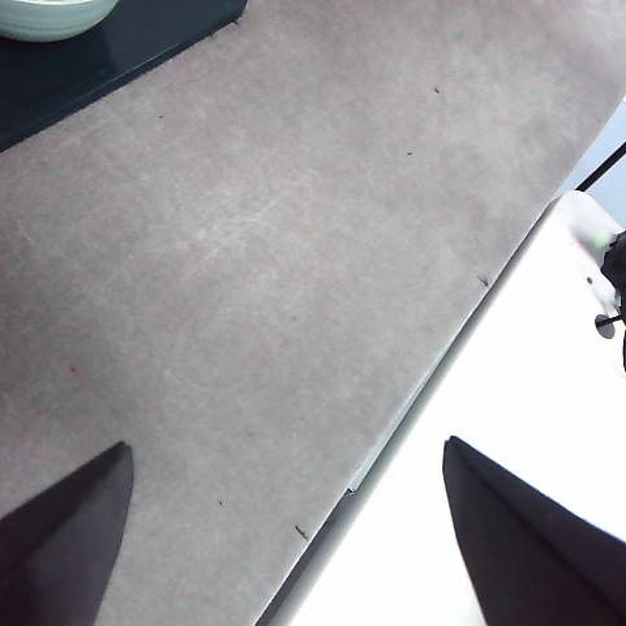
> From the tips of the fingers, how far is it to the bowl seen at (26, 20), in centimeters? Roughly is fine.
Distance is 27 centimeters.
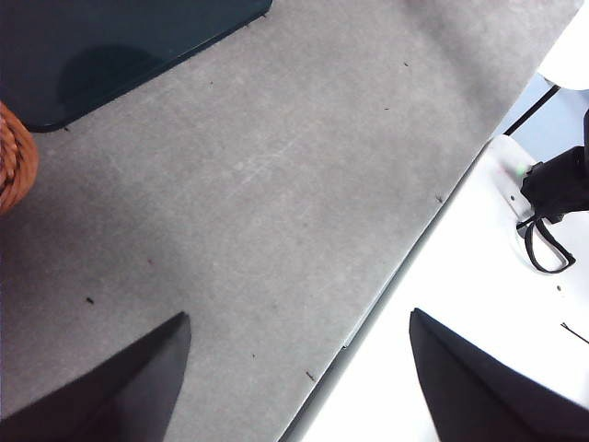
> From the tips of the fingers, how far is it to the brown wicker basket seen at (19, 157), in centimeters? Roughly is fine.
Distance is 18 centimeters.
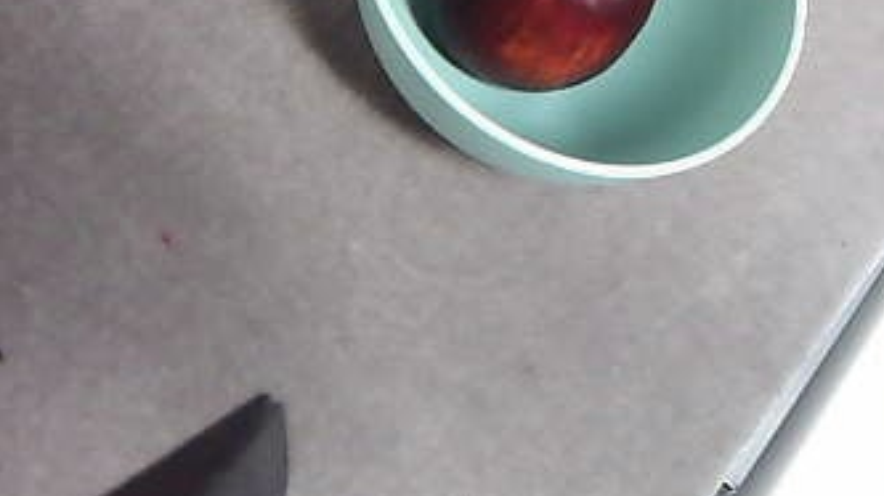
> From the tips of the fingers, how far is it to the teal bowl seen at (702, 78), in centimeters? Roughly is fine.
Distance is 21 centimeters.
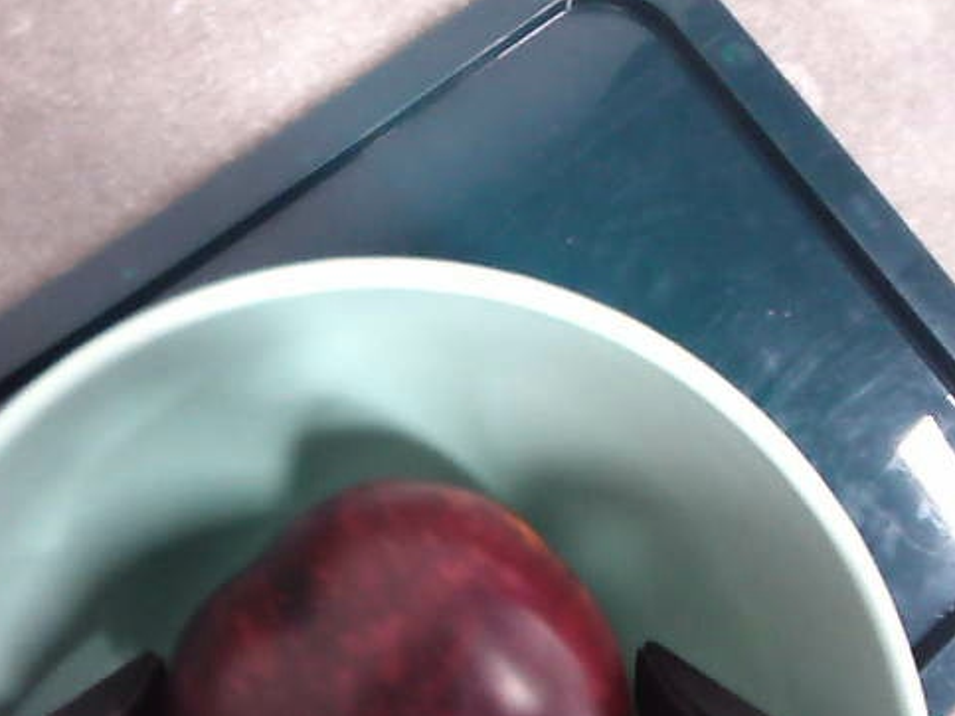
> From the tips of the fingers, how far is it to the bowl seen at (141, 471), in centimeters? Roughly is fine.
Distance is 5 centimeters.
